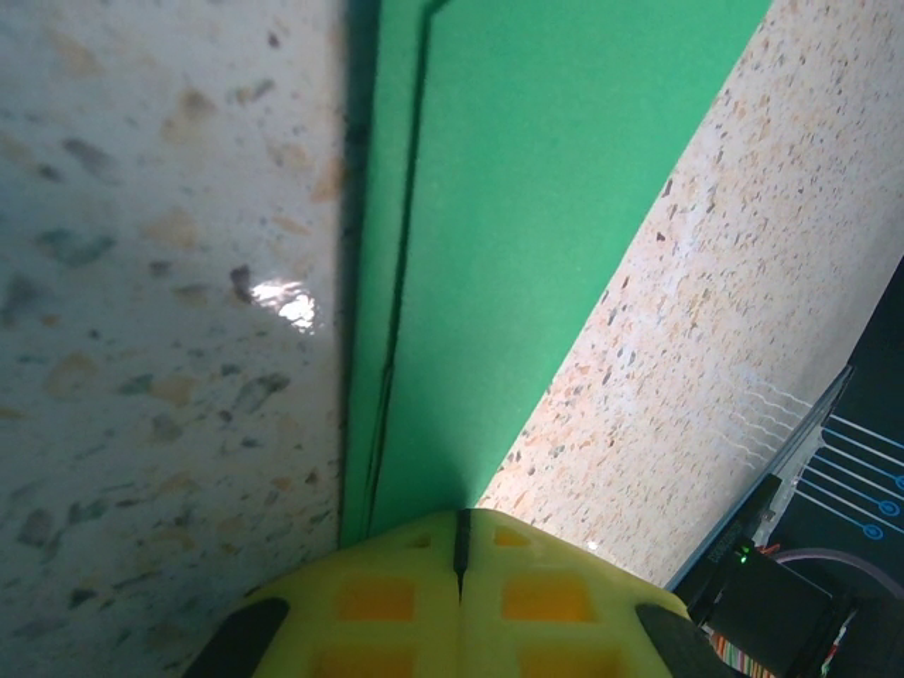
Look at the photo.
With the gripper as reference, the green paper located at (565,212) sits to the right.
